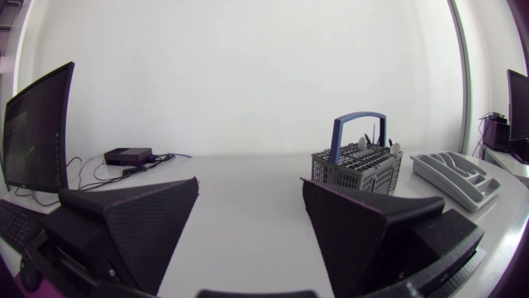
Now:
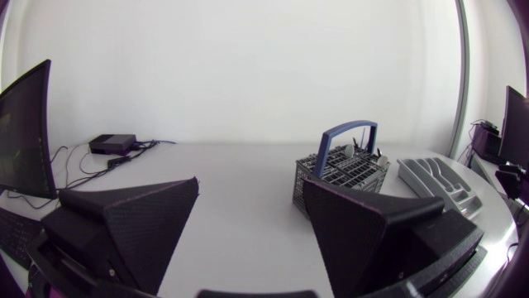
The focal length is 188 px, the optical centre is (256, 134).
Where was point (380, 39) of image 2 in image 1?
[381, 45]
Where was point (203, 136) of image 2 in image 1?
[219, 149]
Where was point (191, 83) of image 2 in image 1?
[206, 97]
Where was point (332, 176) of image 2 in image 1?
[348, 162]
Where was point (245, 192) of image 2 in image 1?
[262, 193]
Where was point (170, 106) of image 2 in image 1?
[186, 120]
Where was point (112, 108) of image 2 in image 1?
[129, 123]
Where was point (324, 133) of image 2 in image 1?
[335, 119]
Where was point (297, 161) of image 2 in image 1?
[313, 155]
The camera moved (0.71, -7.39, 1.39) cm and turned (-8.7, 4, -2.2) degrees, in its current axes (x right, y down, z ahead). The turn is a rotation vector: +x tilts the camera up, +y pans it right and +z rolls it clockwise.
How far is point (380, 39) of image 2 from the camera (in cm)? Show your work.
In image 1: (381, 45)
Lens distortion: too large to triangulate
Estimated depth: about 64.9 cm
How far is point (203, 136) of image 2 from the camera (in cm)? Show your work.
In image 1: (219, 149)
Lens distortion: small
Without the rotation = (219, 149) rotated by (8.7, -4, 2.2) degrees = (205, 119)
Parallax in y = 119 - 136 = -17 px
Pixels from centre = 119 - 134 = -15 px
Depth = (focal length * move down - pixels from centre * move ahead) / parallax = (188 * (-7.39) - (-15) * 1.39) / (-17) = (-1389.32 - (-20.85)) / (-17) = -1368.47 / (-17) = 80.5 cm
